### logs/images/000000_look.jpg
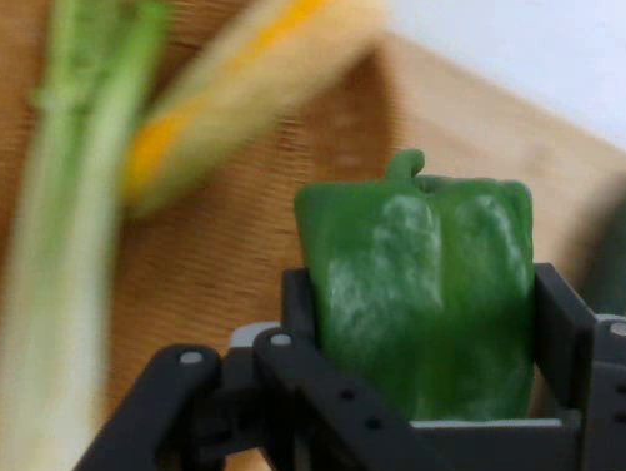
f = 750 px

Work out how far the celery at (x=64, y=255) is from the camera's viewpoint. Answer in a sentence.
From the viewpoint of this photo, the celery at (x=64, y=255) is 39.0 cm away.

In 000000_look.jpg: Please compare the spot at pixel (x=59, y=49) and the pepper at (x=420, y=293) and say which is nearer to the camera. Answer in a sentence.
In the depth comparison of the spot at pixel (x=59, y=49) and the pepper at (x=420, y=293), the closer one is the pepper at (x=420, y=293).

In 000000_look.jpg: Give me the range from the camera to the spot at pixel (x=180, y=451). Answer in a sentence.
The camera is separated from the spot at pixel (x=180, y=451) by 12.6 cm.

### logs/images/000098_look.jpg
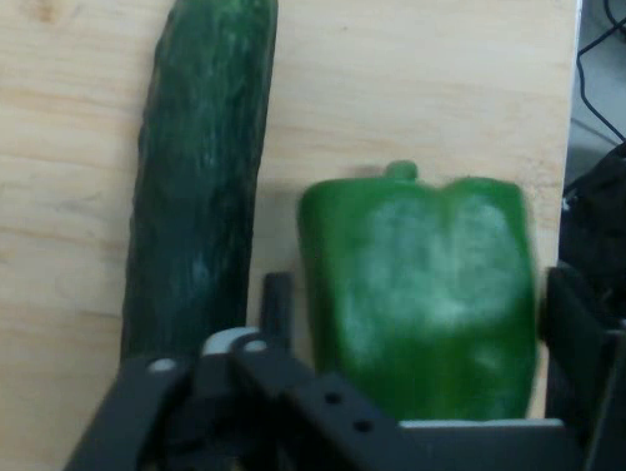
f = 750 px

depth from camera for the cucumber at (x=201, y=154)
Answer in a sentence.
The camera sees the cucumber at (x=201, y=154) at a depth of 23.1 cm.

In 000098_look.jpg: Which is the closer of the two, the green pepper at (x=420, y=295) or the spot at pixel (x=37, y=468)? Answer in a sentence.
For the green pepper at (x=420, y=295) versus the spot at pixel (x=37, y=468), closer to the camera is the green pepper at (x=420, y=295).

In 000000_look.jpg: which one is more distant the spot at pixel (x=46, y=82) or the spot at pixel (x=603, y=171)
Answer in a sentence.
Comparing how far the spot at pixel (x=46, y=82) and the spot at pixel (x=603, y=171) are from the camera, the farther is the spot at pixel (x=603, y=171).

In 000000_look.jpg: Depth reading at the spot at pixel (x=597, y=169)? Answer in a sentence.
The camera is separated from the spot at pixel (x=597, y=169) by 49.3 cm.

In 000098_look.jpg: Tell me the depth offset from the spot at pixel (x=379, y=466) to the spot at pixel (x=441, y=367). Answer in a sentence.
The depth gap between the spot at pixel (x=379, y=466) and the farther spot at pixel (x=441, y=367) is 8.1 cm.

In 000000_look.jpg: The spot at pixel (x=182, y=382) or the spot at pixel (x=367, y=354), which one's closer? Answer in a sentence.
Weighing the spot at pixel (x=367, y=354) against the spot at pixel (x=182, y=382) for camera distance, the nearer is the spot at pixel (x=182, y=382).

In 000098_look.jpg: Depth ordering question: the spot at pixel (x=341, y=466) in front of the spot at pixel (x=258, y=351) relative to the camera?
yes

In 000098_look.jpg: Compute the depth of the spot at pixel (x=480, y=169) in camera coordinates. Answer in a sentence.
Measured from the camera, the spot at pixel (x=480, y=169) is 27.5 cm away.

